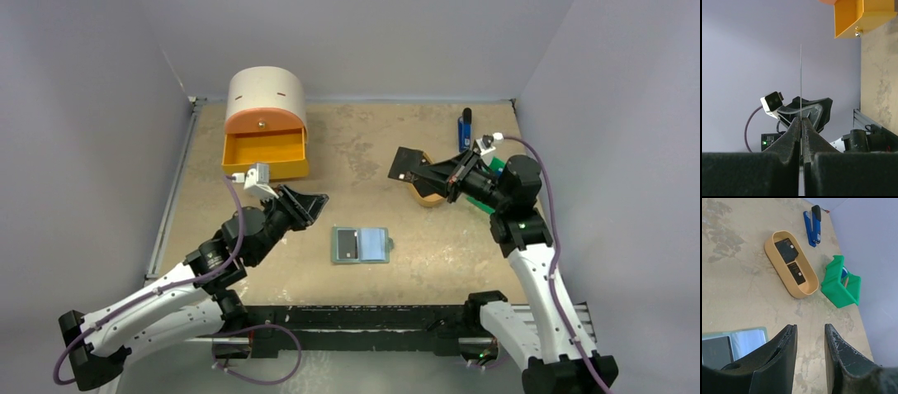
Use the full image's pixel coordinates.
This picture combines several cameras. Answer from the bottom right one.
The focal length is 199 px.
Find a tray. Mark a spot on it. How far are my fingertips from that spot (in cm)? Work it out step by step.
Where the fingertips would meet: pixel (810, 328), depth ≈ 14.8 cm
Tray: pixel (774, 258), depth ≈ 50.8 cm
Forward = object depth − fingertip depth = 50.8 − 14.8 = 36.0 cm
Right of the fingertips ≈ -11.1 cm
Down from the fingertips ≈ -11.9 cm
Total distance = √(forward² + right² + down²) = √(36.0² + (-11.1)² + (-11.9)²) = 39.5 cm
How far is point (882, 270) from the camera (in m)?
0.788
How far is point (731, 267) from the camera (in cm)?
42.9
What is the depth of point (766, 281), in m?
0.491
